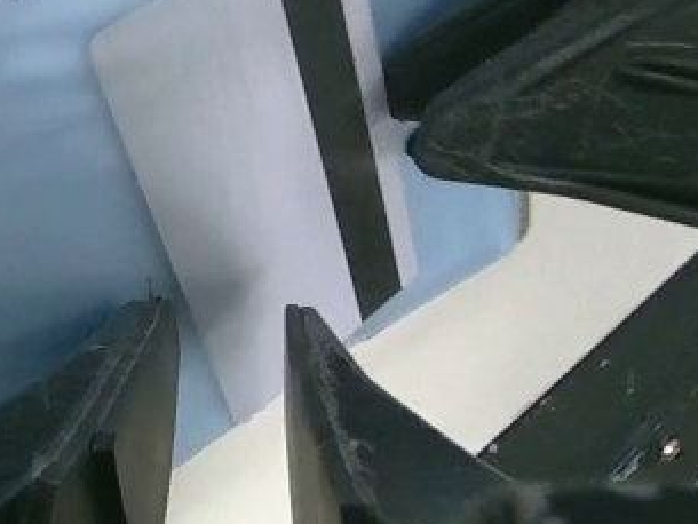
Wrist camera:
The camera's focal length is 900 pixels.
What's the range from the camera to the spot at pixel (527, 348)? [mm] 269 mm
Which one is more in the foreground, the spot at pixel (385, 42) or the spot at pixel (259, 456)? The spot at pixel (385, 42)
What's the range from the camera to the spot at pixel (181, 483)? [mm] 188 mm
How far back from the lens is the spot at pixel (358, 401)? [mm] 97 mm
